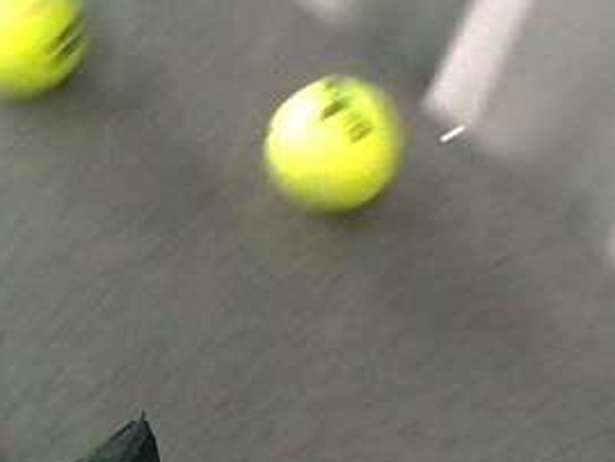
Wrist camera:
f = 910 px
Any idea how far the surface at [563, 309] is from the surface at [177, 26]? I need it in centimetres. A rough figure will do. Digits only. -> 29
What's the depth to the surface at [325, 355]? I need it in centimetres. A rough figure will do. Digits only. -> 46
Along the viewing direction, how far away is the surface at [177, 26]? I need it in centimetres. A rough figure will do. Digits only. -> 58
